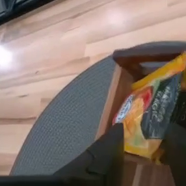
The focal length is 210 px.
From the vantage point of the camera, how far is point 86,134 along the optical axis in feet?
0.808

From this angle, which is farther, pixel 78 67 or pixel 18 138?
pixel 18 138

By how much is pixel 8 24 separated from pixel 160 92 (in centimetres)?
47.7

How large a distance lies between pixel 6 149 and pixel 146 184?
0.237 metres

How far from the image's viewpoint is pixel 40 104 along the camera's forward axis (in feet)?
1.070

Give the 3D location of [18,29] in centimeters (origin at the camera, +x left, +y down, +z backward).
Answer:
(15.4, -13.4, -47.8)

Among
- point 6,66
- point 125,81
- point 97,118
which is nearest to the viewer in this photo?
point 125,81

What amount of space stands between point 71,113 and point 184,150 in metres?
0.208

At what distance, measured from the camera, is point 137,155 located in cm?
12.9

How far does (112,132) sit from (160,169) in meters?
0.106

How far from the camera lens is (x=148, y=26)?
0.832ft

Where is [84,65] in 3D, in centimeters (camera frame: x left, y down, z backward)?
(1.0, -3.8, -30.0)

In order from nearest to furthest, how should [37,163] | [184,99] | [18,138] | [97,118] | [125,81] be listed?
[184,99]
[125,81]
[97,118]
[37,163]
[18,138]

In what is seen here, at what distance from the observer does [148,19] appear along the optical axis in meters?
0.259

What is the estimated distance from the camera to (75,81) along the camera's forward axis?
0.969 ft

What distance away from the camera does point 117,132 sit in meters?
0.090

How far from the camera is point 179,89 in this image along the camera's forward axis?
4.97 inches

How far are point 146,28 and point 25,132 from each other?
22.1cm

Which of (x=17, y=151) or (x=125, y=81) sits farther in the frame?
(x=17, y=151)

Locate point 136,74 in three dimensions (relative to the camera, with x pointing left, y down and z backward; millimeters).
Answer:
(-38, -16, -183)

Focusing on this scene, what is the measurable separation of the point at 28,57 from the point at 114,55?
0.264m

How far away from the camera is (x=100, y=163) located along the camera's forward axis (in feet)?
0.211
